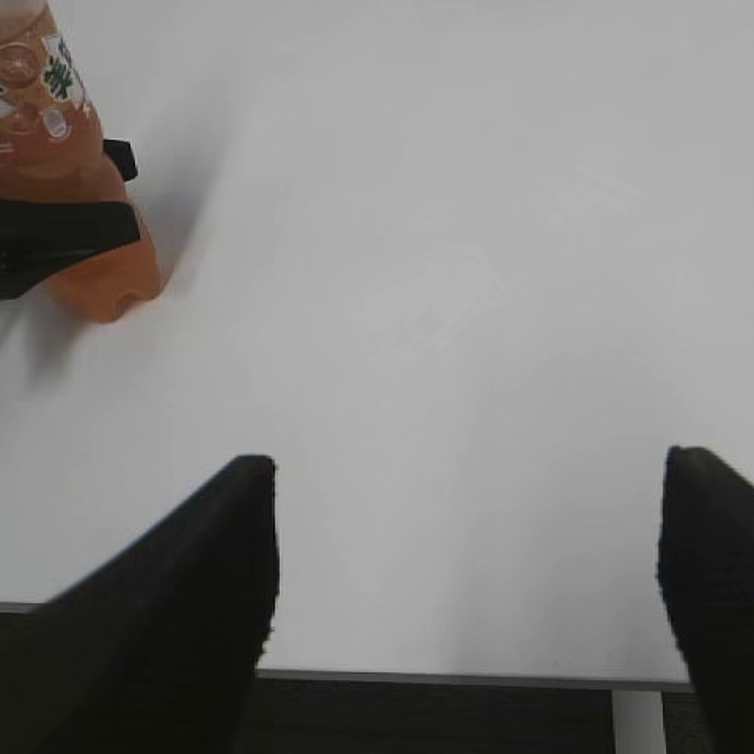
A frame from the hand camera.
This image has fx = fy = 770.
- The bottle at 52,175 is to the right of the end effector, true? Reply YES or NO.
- NO
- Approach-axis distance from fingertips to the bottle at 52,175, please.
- about 26.3 centimetres
